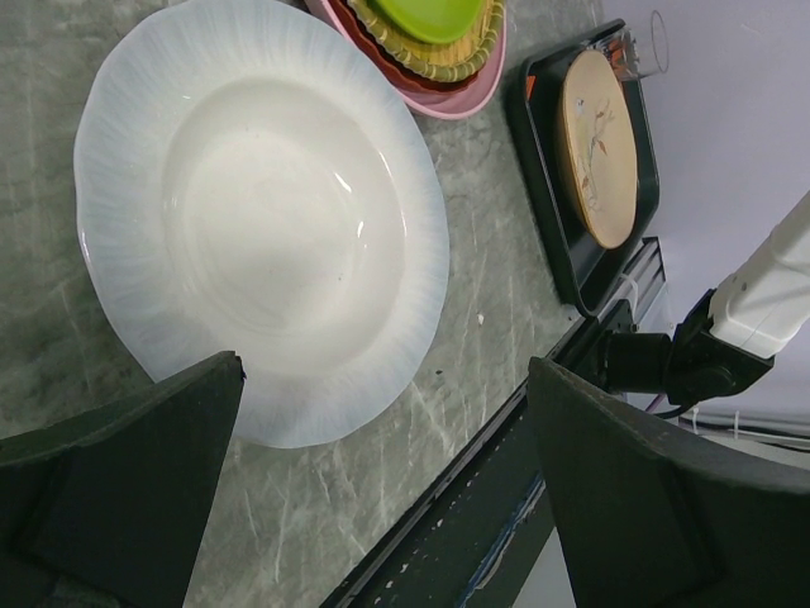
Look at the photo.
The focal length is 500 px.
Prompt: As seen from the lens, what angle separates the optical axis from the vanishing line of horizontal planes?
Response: 42 degrees

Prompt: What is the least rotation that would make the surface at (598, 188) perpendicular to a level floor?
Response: 80 degrees

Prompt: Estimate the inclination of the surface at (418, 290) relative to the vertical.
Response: 70 degrees

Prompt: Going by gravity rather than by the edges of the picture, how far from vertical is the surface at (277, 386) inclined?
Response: 60 degrees

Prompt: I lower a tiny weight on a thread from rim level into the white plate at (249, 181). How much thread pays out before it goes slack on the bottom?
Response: 0.033 m

